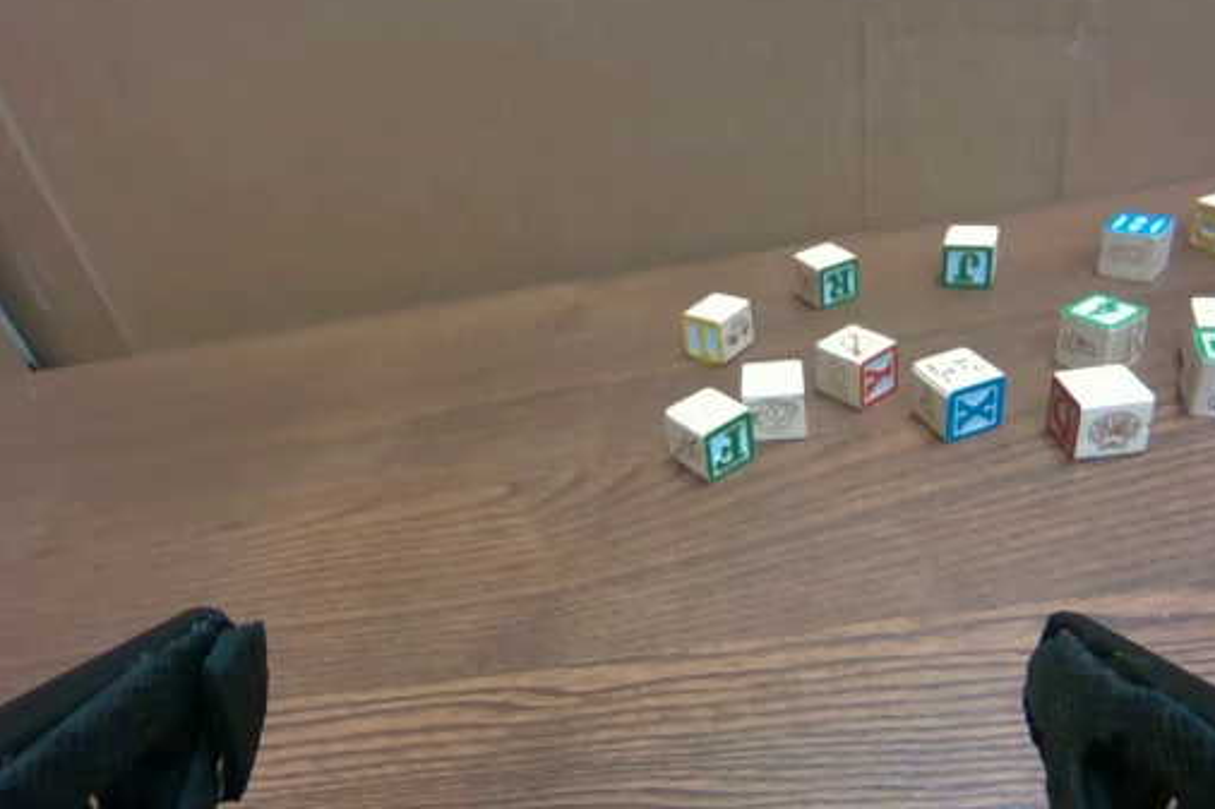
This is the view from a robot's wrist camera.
Find the true width of the red-faced cube at (856, 354). Roughly is fine. Don't use digits. -> forty millimetres
Report the point-to-point distance between the blue-marked cube at (1136, 231) and the small white-sided wooden cube at (1100, 397). Roughly is fine. Don't use digits. -> one hundred eighty-six millimetres
Roughly how far is the teal-lettered cube at (973, 236) from the red-faced cube at (856, 354) in the actual scene? Roughly is fine. Don't use digits. -> one hundred sixty-one millimetres
